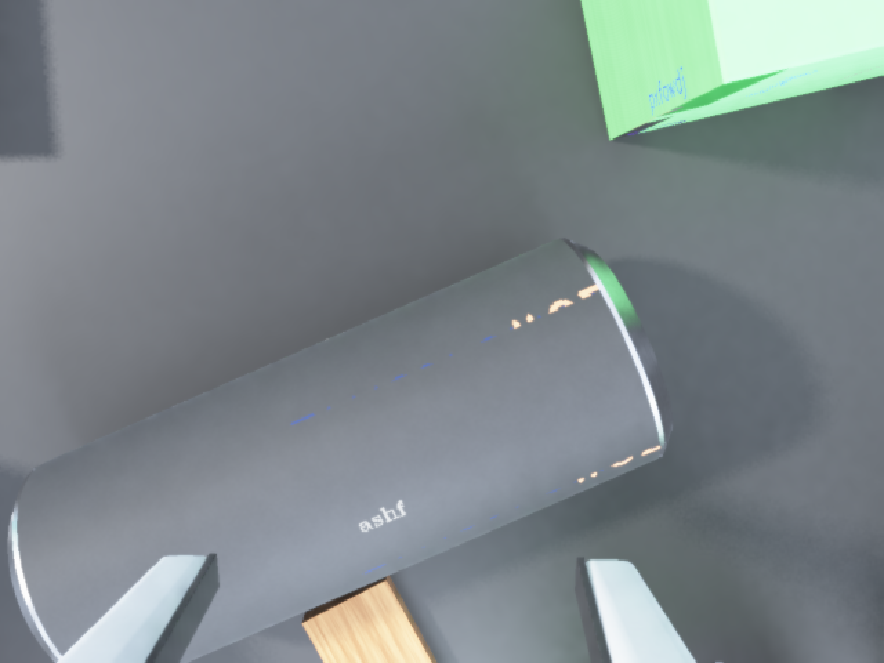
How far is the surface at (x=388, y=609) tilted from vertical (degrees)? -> 90°
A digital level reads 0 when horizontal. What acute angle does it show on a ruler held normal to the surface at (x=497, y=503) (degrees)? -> 54°
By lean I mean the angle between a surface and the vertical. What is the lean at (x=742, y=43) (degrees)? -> 90°
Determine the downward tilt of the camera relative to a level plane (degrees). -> 83°
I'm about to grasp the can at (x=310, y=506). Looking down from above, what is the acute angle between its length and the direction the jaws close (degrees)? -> 23°
